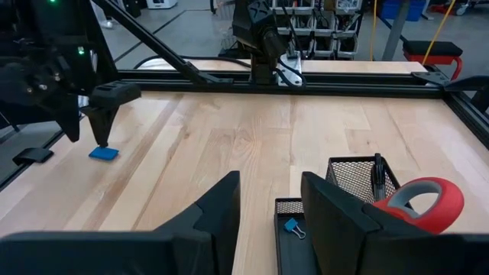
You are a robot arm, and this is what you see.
Pointing the fingers straight at the small blue binder clip at pixel (290, 224) calls for a shift of 0.042 m right and 0.144 m down.
Moving straight along its axis, the tool tip reaches the level of the small blue binder clip at pixel (290, 224) after 0.143 m.
